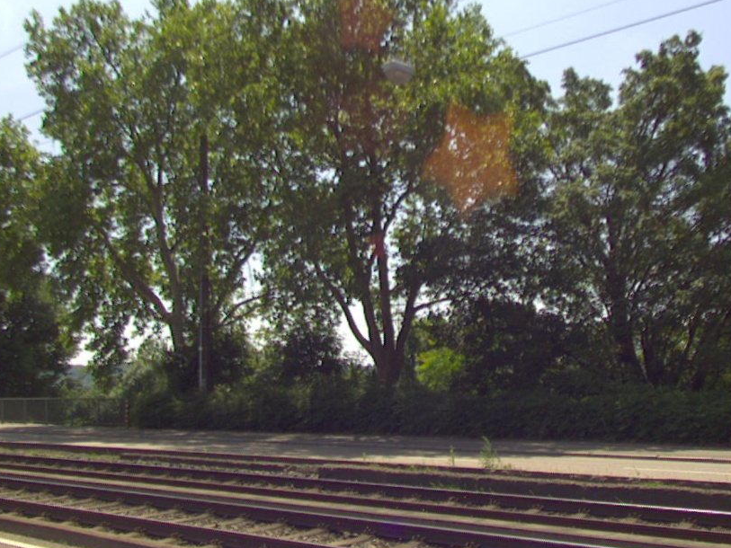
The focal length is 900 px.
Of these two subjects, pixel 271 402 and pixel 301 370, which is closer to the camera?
pixel 271 402

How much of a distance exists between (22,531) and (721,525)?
340 inches

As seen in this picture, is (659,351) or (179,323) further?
(179,323)

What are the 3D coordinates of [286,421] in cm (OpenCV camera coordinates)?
(-269, 492, 3041)

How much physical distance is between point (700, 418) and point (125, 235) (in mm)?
27445

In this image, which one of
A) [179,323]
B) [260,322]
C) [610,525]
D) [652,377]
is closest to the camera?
[610,525]

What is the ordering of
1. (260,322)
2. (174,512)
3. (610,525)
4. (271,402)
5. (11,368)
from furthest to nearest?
(11,368), (260,322), (271,402), (174,512), (610,525)

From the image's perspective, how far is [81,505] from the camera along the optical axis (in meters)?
13.1

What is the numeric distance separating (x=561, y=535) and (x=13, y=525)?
6.90 meters

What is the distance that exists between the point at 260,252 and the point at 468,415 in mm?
12541

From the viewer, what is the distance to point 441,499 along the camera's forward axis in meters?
13.2

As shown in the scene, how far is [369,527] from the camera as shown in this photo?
10173mm

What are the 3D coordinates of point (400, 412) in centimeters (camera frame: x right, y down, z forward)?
(108, 420, 2752)

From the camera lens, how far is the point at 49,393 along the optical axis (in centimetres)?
7077

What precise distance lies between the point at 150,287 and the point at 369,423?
791 inches

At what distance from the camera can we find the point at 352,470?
1783 centimetres

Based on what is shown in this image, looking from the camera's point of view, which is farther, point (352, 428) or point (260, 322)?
point (260, 322)

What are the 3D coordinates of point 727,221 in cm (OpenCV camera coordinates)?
(913, -125, 2274)

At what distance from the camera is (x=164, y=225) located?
38890 millimetres

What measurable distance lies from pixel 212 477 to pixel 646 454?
11201 mm

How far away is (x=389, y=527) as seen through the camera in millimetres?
10116

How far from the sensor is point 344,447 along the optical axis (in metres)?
26.2

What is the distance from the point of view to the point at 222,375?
36.4m
